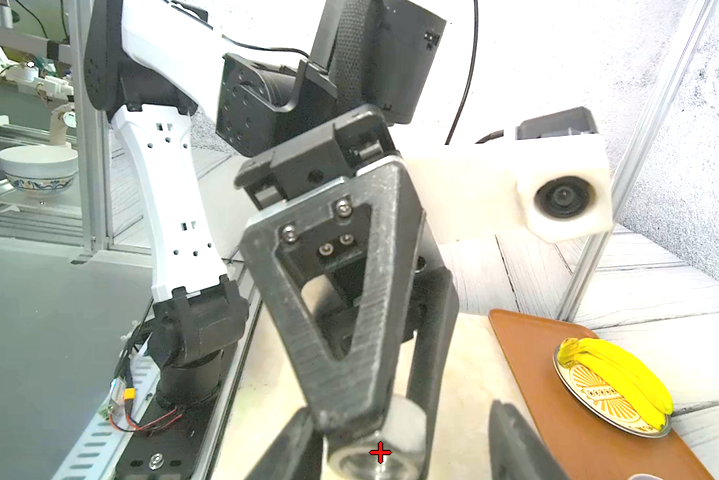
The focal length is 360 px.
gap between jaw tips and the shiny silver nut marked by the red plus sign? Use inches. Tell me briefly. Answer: Something like 0.5 inches.
